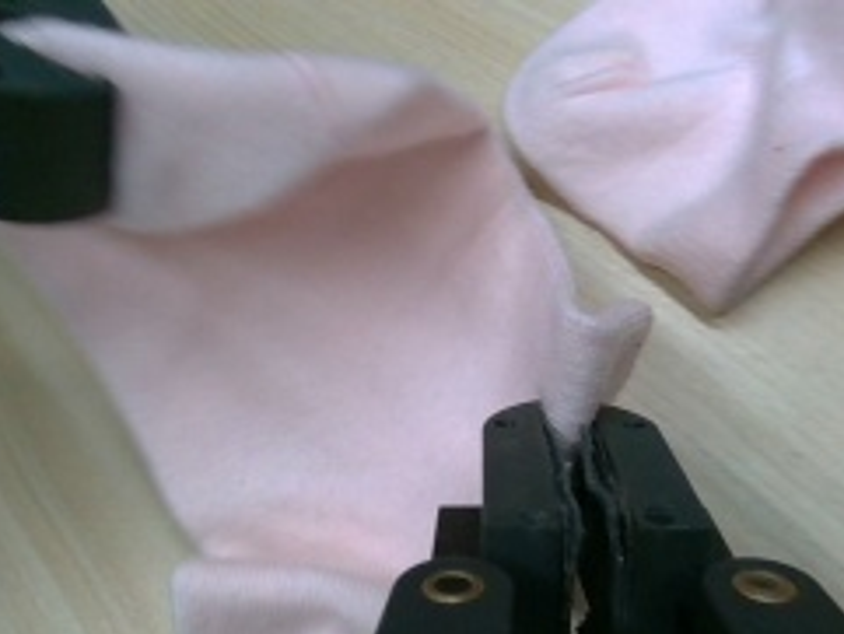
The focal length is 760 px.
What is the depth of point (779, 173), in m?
0.12
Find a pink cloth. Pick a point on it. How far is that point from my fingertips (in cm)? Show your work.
Where the fingertips would meet: pixel (556, 464), depth ≈ 11.2 cm
Pink cloth: pixel (313, 373), depth ≈ 12.4 cm
Forward = object depth - fingertip depth = 12.4 - 11.2 = 1.2 cm
Right of the fingertips ≈ -3.8 cm
Down from the fingertips ≈ -1.4 cm
Total distance = sqrt(forward^2 + right^2 + down^2) = sqrt(1.2^2 + (-3.8)^2 + (-1.4)^2) = 4.2 cm
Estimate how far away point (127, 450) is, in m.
0.15
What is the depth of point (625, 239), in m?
0.14
